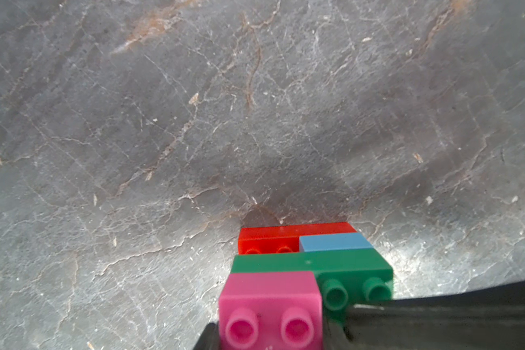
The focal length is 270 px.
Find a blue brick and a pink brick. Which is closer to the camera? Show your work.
Blue brick: pixel (339, 240), depth ≈ 12.9 cm
Pink brick: pixel (269, 304), depth ≈ 8.2 cm
Depths: 8.2 < 12.9
Closer to the camera: pink brick
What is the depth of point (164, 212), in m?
0.155
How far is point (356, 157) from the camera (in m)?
0.154
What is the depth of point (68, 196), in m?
0.151
